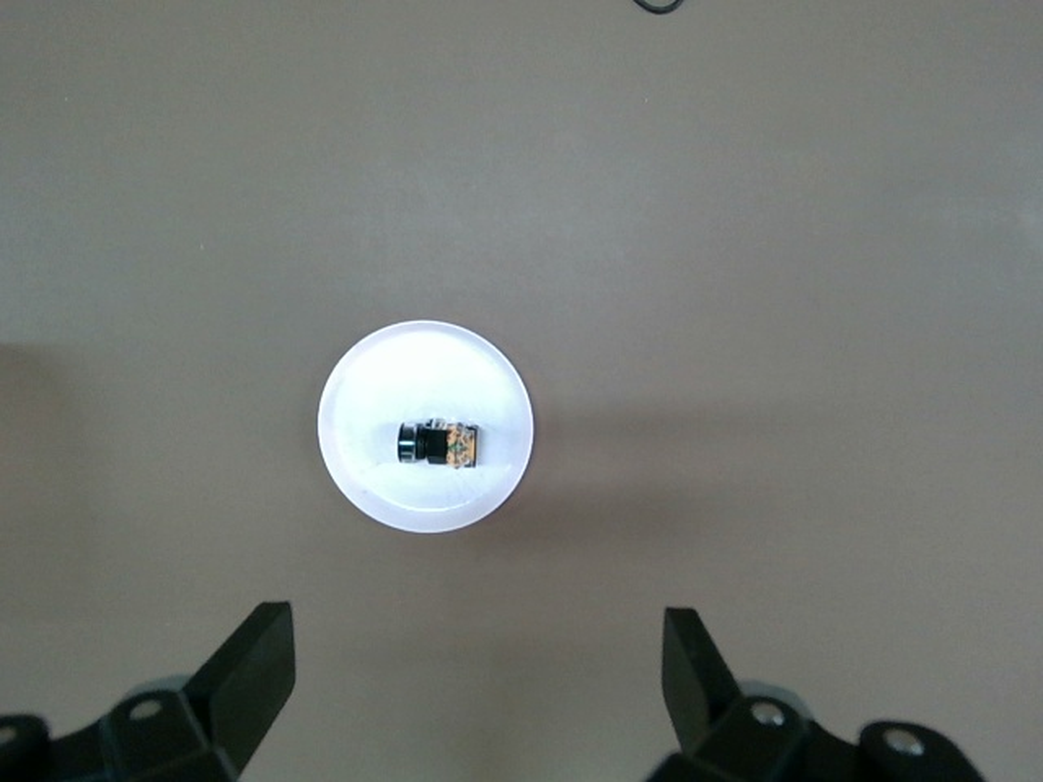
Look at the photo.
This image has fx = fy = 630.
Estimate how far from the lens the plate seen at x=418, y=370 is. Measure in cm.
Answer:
It's roughly 54.4cm from the lens.
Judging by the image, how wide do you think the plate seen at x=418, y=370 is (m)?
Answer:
Approximately 0.185m.
